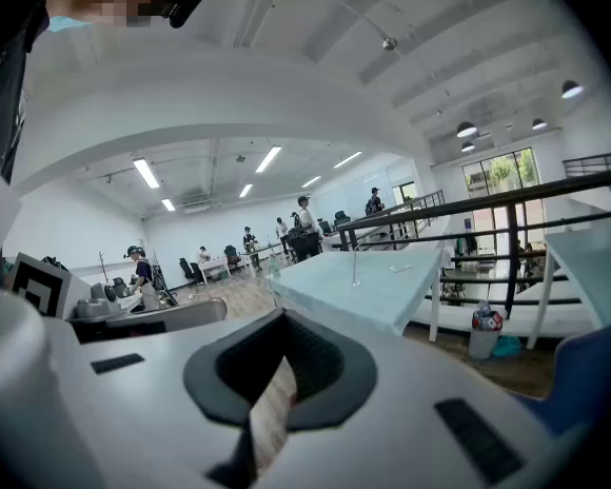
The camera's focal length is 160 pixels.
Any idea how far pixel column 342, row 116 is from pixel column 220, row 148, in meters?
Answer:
2.91
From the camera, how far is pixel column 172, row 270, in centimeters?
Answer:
468
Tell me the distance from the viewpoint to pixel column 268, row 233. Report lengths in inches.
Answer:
252
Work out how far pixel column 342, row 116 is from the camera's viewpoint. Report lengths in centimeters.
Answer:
181
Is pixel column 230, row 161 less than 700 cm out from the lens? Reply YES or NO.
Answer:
YES
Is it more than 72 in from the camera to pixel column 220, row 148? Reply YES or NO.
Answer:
YES
